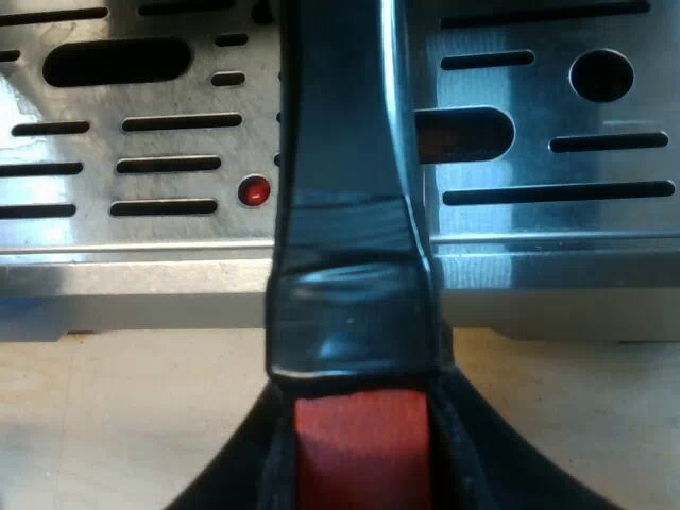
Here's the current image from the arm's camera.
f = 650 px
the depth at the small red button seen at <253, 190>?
Maybe 212 mm.
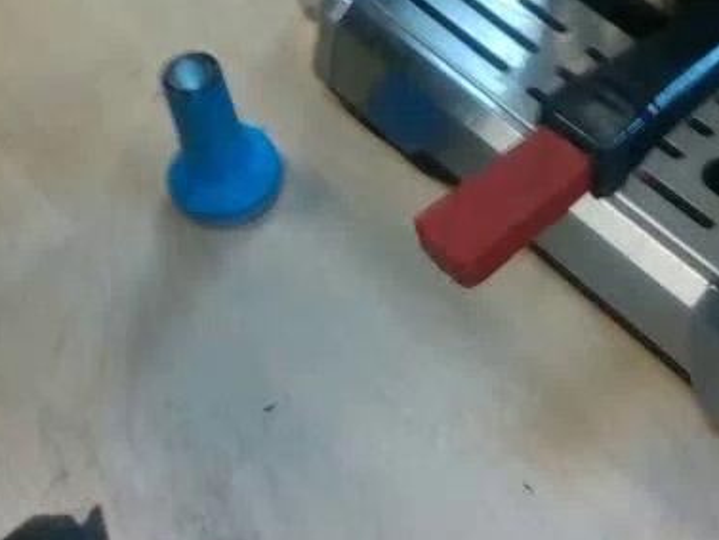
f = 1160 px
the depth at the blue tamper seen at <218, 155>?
Maybe 490 mm.
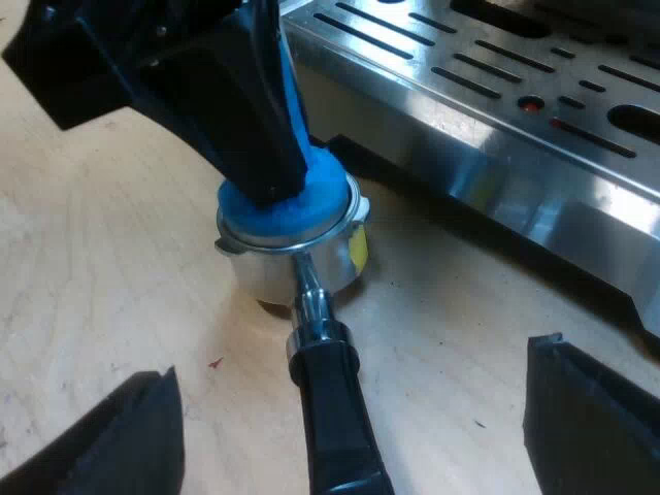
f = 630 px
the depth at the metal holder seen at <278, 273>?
Maybe 243 mm.
